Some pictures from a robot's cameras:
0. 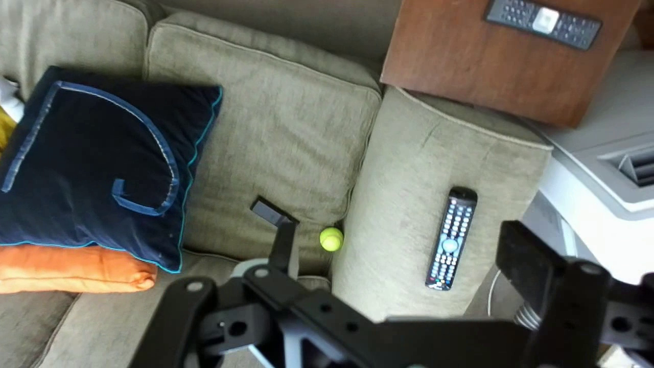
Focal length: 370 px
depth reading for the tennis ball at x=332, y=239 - 101 centimeters
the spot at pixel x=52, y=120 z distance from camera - 85 centimeters
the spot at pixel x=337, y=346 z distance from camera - 8 centimeters
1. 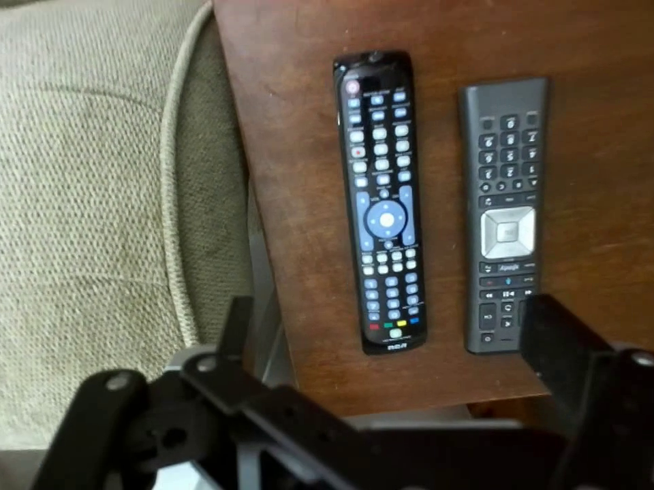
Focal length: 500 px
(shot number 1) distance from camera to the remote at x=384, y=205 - 33 centimeters
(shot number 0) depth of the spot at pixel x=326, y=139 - 93 centimeters
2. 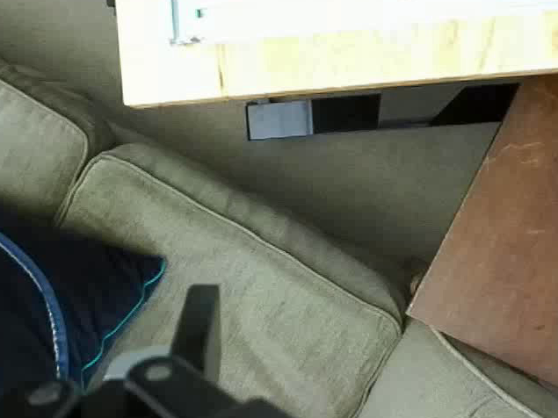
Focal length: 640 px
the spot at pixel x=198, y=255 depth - 107 centimeters
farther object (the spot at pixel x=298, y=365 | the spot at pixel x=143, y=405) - The spot at pixel x=298, y=365
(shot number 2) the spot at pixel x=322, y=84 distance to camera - 59 centimeters
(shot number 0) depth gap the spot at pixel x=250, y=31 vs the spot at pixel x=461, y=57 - 28 centimeters
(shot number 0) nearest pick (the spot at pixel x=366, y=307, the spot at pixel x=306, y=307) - The spot at pixel x=306, y=307
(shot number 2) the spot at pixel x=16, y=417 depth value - 10 centimeters
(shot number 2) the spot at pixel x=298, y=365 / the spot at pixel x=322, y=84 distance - 54 centimeters
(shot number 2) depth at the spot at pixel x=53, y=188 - 115 centimeters
